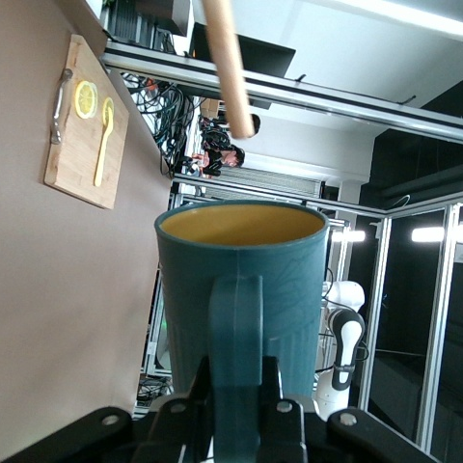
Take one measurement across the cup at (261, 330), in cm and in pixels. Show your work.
Actual span ≈ 6.5 cm
Edges: (168, 330), (317, 330)
Apparent span = 317 - 168 = 149 px
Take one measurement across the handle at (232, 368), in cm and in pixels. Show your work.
Actual span ≈ 1.7 cm
Edges: (210, 368), (260, 369)
Apparent span = √((260 - 210)² + (369 - 368)²) = 50 px
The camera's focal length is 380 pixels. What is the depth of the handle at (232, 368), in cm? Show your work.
Depth = focal length × actual span / apparent span = 380 × 1.7 / 50 = 12.9 cm
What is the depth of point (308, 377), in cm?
16.8
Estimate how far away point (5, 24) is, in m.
0.416
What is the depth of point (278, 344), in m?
0.149
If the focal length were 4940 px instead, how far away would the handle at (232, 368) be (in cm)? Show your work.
Depth = focal length × actual span / apparent span = 4940 × 1.7 / 50 = 168.0 cm
